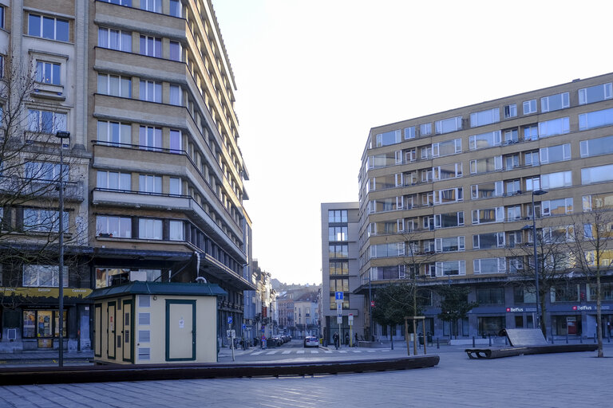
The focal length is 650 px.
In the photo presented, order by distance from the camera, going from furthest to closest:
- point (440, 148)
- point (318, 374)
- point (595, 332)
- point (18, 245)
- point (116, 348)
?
1. point (440, 148)
2. point (595, 332)
3. point (18, 245)
4. point (116, 348)
5. point (318, 374)

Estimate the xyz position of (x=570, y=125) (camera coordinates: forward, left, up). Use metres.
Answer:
(62.88, -25.59, 7.63)

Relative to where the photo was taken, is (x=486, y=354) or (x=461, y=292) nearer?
(x=486, y=354)

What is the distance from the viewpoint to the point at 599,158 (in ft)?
198

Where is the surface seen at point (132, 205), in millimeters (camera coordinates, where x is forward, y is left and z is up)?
(43719, 11766, -81)

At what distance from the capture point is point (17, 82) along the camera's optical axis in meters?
27.0

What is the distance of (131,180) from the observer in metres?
44.5

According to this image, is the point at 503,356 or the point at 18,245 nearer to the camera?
the point at 503,356

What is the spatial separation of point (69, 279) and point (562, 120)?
47.6m

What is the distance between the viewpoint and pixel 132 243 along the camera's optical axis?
1725 inches

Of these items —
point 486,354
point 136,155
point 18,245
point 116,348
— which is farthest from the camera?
point 136,155

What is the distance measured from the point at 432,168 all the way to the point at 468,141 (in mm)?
5235

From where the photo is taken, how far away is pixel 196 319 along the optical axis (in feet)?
72.6

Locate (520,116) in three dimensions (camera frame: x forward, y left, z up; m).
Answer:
(66.62, -21.95, 8.99)

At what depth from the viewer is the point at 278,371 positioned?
17.6m

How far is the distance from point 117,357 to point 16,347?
70.7 feet

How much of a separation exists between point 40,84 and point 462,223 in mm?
44987

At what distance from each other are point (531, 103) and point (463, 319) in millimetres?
23796

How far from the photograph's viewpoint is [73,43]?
43.9 metres

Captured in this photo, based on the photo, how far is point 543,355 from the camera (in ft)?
101

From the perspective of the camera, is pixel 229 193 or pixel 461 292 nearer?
pixel 461 292

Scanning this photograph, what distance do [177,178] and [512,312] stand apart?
126ft

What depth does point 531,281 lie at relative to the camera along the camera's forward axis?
193 ft
